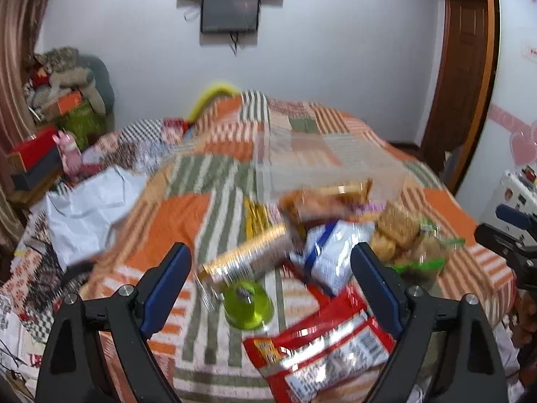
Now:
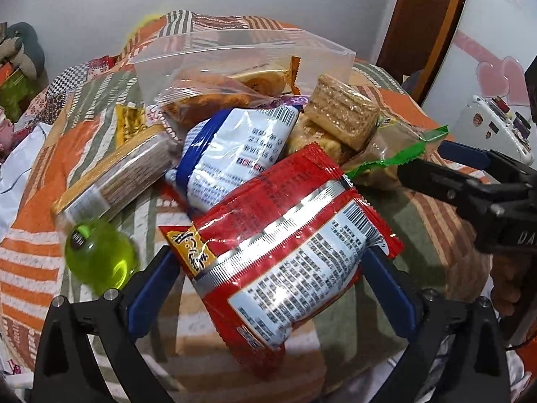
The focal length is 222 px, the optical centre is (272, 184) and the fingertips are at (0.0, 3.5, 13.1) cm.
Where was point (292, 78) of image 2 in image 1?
[366, 193]
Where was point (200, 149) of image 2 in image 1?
[320, 245]
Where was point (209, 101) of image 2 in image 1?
[323, 214]
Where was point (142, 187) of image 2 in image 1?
[274, 262]
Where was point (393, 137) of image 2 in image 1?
[429, 247]
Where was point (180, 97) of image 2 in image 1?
[305, 210]
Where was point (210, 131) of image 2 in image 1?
[327, 236]
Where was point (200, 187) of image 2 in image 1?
[323, 270]
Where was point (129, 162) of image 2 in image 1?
[269, 246]
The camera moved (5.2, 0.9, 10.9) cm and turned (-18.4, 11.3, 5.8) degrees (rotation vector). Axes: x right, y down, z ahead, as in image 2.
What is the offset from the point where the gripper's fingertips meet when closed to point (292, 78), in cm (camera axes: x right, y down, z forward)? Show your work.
Match in image 1: (366, 193)
Lens distortion: too large to triangulate
Depth by eye ≈ 21.1 cm
Right of the camera ≈ 2.1 cm
Down from the camera ≈ -11.1 cm
From the fingertips = (right, down, depth) − fingertips = (2.1, -11.1, 21.1) − (0.0, 3.5, 13.1) = (2.1, -14.6, 8.0) cm
Between the fingers? no
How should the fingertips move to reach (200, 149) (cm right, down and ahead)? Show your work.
Match in image 1: (320, 245)
Lens distortion: too large to triangulate
Depth by eye ≈ 12.8 cm
Right of the camera ≈ -4.3 cm
Down from the camera ≈ -2.2 cm
From the fingertips = (right, down, depth) − fingertips = (-4.3, -2.2, 12.8) − (0.0, 3.5, 13.1) = (-4.3, -5.7, -0.3) cm
Between the fingers? no
